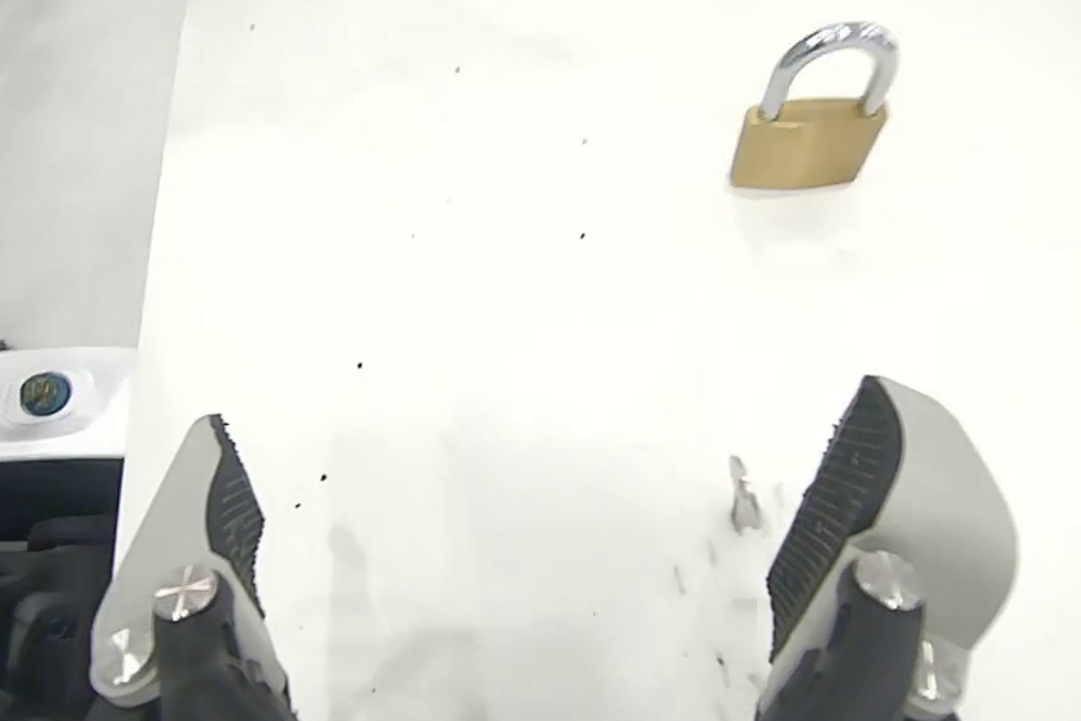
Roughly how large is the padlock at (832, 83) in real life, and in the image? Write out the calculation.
Physical size: about 5.9 cm
Edge pixels: (778, 189), (865, 21)
Size in pixels = sqrt((865 - 778)^2 + (189 - 21)^2) = 189 px
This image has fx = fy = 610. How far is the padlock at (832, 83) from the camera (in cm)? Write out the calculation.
Distance = focal length * physical size / size in pixels = 610 * 5.9 / 189 = 19.0 cm
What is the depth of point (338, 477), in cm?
20.7
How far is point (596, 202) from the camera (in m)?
0.231
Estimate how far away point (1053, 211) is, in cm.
20.0
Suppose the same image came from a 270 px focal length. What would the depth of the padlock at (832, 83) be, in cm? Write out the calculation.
Distance = focal length * physical size / size in pixels = 270 * 5.9 / 189 = 8.4 cm
